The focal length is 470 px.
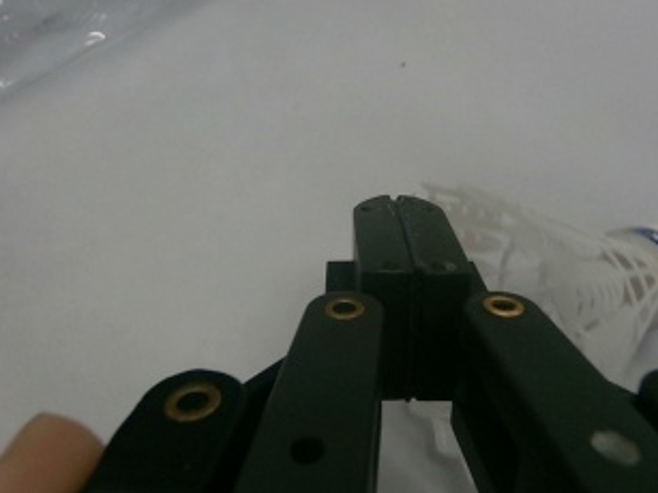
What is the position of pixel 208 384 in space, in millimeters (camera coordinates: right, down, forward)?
(-16, 19, 64)

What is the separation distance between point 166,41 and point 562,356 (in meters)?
0.21

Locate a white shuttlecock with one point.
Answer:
[594,273]

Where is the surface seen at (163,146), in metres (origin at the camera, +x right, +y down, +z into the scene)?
(-0.062, -0.037, 0.179)

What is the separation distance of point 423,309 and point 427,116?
0.11 m

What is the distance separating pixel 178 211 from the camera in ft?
0.53

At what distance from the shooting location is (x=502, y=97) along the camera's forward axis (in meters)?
0.18

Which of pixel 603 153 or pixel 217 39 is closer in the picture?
pixel 603 153

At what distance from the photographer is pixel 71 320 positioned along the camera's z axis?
0.471 feet

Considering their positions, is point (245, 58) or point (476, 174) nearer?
point (476, 174)

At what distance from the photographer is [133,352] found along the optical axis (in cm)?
13.6

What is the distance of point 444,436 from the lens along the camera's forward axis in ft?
0.37

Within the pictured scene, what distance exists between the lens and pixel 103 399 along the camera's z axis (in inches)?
5.09

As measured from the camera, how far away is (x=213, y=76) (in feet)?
0.65

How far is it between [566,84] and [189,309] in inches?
6.35

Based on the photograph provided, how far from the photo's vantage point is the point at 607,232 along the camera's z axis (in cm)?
13.7

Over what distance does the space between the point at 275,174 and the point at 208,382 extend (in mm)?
111

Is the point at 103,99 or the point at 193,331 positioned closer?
the point at 193,331
